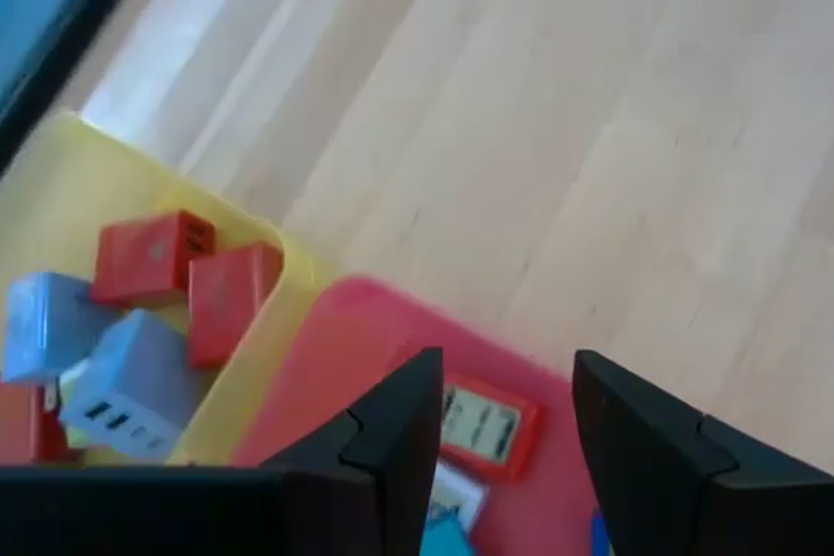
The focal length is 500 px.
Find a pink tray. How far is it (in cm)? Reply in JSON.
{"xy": [368, 326], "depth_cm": 21.7}
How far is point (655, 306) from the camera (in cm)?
21.7
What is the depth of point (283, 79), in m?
0.308
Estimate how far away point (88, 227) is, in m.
0.320
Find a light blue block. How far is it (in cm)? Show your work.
Pixel: (59, 323)
Edge pixels: (56, 377), (65, 276)
Span in pixels = sqrt((65 - 56)^2 + (377 - 276)^2) = 101 px
Actual span ≈ 5.4 cm
Depth = focal length * actual span / span in pixels = 500 * 5.4 / 101 = 26.7 cm
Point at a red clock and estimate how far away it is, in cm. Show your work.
Pixel: (491, 419)
Edge pixels: (466, 468), (498, 390)
Span in pixels = sqrt((498 - 466)^2 + (468 - 390)^2) = 84 px
Actual span ≈ 3.5 cm
Depth = focal length * actual span / span in pixels = 500 * 3.5 / 84 = 20.8 cm
